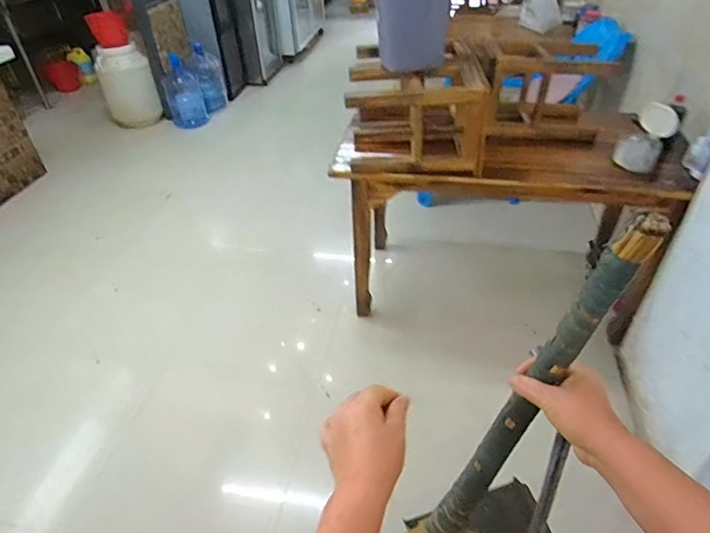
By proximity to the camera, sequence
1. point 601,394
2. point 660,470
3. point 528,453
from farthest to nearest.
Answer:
point 528,453
point 601,394
point 660,470

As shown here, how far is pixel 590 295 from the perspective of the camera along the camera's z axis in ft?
1.373

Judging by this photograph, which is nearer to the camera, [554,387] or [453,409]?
[554,387]

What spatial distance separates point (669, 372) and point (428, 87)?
1.157 m

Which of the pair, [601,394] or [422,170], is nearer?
[601,394]

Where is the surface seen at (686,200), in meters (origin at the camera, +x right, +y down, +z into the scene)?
(0.976, -0.193, 1.377)

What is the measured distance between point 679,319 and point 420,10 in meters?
1.208

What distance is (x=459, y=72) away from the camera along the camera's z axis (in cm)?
144.8

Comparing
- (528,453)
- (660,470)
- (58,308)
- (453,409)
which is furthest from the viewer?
(58,308)

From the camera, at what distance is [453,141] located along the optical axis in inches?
63.80

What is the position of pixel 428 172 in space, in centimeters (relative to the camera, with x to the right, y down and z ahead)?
(23.7, -30.2, 151.2)

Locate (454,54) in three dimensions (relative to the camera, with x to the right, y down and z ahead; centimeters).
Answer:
(36.1, -76.7, 168.9)

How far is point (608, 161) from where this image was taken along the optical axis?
1.523 m

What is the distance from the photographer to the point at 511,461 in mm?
1132

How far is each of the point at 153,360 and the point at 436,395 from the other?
1.169 m

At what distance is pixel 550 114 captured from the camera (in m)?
1.648

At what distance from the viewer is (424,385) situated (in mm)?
1837

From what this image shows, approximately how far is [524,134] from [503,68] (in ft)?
0.843

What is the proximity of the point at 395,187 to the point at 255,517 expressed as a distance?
3.881ft

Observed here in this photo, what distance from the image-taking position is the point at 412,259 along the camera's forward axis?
2480mm

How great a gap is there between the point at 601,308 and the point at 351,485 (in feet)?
0.876

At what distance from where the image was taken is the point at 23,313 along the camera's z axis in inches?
83.39

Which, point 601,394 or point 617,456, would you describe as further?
point 601,394
